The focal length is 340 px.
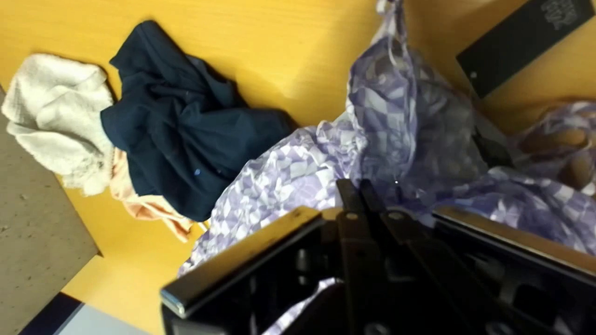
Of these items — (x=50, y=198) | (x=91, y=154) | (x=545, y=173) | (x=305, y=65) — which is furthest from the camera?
(x=50, y=198)

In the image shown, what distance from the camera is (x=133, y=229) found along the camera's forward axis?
2.373 feet

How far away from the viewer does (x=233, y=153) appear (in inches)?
15.74

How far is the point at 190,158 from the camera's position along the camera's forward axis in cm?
41.0

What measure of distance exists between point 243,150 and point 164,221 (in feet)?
1.07

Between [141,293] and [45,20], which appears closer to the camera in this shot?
[45,20]

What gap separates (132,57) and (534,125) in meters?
0.42

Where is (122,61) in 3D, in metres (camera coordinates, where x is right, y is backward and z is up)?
(-0.204, -0.399, 0.124)

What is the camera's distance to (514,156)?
295 mm

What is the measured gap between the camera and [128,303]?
1068 millimetres

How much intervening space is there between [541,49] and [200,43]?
1.030 ft

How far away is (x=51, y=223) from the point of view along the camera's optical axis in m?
0.76

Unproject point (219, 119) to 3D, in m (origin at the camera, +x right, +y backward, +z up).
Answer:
(-0.086, -0.377, 0.053)

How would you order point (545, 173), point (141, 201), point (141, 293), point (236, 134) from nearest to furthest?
point (545, 173) → point (236, 134) → point (141, 201) → point (141, 293)

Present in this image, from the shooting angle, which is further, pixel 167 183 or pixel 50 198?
pixel 50 198

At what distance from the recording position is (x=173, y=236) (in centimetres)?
67.7

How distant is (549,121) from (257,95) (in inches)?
10.95

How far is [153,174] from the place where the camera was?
0.41 metres

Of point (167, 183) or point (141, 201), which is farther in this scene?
point (141, 201)

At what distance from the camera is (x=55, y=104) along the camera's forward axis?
48.7 centimetres

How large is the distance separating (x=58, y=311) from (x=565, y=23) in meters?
2.81

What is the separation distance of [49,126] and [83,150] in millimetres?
71

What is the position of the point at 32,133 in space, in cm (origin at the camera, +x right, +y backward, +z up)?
(-37.8, -48.8, 4.8)
